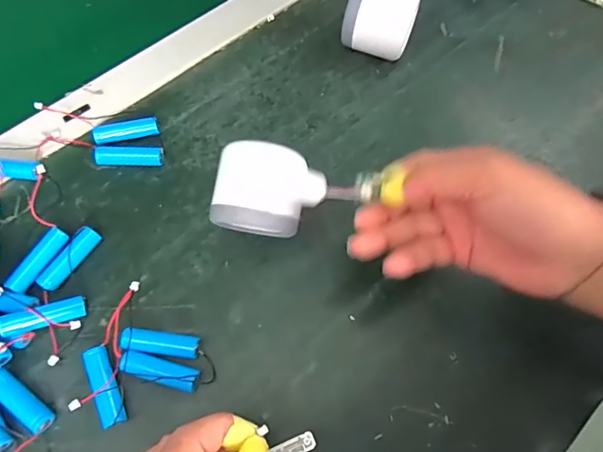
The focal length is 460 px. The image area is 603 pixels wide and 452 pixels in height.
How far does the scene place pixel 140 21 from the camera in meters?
0.868

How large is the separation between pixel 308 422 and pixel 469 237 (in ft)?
0.512

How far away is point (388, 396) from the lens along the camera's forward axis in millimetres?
307

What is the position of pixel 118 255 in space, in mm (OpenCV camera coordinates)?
(-135, 22, 345)

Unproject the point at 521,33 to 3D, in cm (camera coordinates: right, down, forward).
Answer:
(20.8, -18.2, 42.4)

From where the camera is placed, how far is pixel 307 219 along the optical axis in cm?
35.0

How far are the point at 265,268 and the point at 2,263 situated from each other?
18.8 cm

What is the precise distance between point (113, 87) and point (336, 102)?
0.193 m

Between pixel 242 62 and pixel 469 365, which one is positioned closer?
pixel 469 365

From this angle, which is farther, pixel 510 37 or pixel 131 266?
pixel 510 37

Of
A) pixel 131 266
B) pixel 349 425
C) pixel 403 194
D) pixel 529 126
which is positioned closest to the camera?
pixel 403 194

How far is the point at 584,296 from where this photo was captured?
24.2 centimetres

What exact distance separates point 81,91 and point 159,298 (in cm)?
19.7

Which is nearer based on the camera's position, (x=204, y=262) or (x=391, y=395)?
(x=391, y=395)

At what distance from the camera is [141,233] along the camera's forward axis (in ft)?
1.155

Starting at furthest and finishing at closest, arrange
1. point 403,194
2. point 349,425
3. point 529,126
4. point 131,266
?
1. point 529,126
2. point 131,266
3. point 349,425
4. point 403,194

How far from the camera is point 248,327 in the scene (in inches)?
12.86

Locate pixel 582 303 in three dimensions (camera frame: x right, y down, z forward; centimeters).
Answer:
(15.1, 4.1, 24.4)

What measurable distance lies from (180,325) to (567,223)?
0.815ft

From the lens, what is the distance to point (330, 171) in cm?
37.2

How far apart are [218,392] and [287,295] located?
80 mm

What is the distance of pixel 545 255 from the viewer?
23.3cm

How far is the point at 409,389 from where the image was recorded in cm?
30.9
